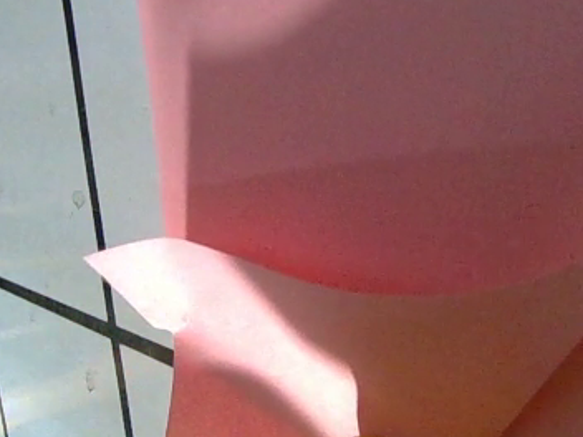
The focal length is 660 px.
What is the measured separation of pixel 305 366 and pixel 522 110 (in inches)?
1.96

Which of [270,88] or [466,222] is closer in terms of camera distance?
[466,222]

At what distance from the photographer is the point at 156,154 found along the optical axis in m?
0.121

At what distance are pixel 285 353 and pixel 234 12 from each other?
51mm

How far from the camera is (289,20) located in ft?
0.292

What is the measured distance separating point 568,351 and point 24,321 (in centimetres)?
17.0

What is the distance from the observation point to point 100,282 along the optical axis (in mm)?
151

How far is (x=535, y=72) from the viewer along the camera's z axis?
6.3cm

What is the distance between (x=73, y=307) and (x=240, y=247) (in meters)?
0.077

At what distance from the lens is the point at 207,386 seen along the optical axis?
12.0cm

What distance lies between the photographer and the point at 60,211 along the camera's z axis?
160mm

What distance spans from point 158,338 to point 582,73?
0.327 ft

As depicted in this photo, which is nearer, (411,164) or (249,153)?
(411,164)

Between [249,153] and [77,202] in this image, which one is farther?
[77,202]

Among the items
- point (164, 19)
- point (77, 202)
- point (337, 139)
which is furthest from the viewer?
point (77, 202)

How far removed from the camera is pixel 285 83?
9.2 cm

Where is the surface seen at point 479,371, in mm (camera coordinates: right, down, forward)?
(22, 18, 74)

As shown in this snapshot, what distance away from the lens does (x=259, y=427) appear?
4.34 inches

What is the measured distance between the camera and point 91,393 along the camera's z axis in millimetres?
167

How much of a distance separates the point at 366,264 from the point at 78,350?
0.108m

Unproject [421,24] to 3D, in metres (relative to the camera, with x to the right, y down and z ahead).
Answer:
(0.015, -0.022, 0.073)

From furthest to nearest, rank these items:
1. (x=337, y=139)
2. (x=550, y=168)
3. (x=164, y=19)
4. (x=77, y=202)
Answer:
(x=77, y=202) → (x=164, y=19) → (x=337, y=139) → (x=550, y=168)

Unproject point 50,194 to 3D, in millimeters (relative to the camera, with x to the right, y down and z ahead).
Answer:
(-58, -6, 163)
